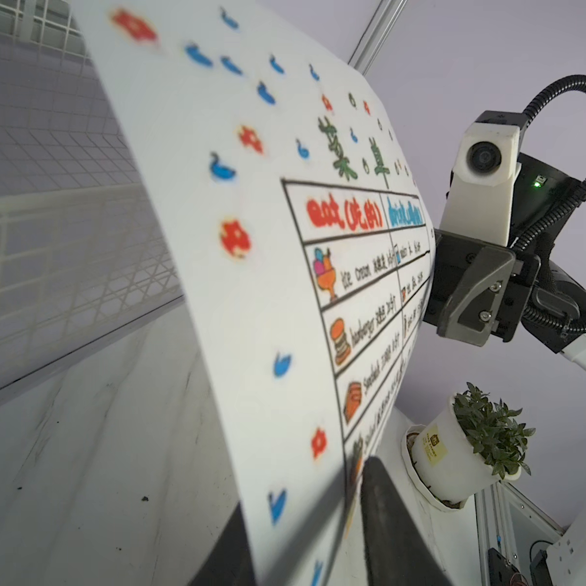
Q1. From the wrist camera view, is the sheet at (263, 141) on the gripper's left side? Reply YES or NO.
A1. YES

